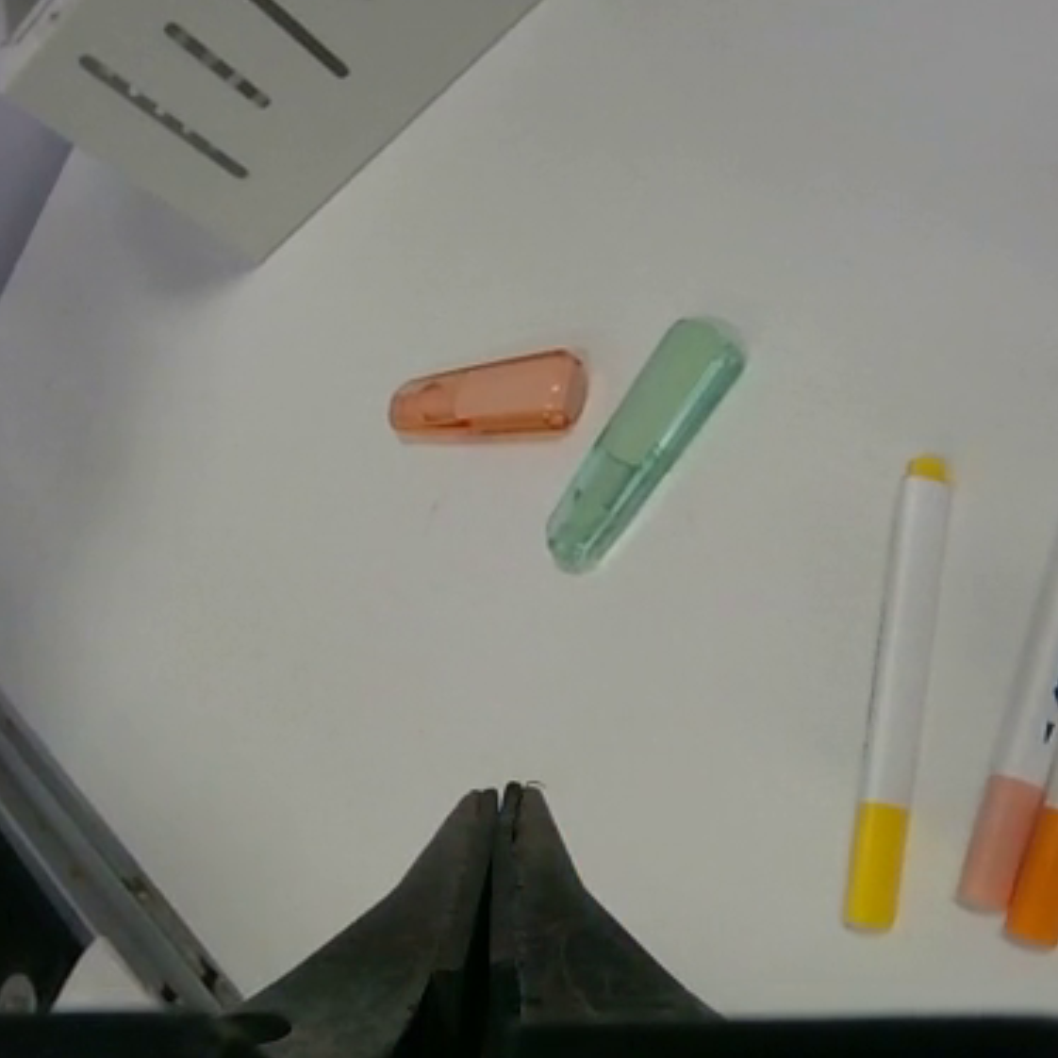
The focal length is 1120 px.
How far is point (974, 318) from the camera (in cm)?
29.7
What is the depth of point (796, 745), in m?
0.30
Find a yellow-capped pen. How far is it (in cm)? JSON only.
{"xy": [917, 541], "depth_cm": 28.8}
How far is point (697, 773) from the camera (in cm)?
31.5
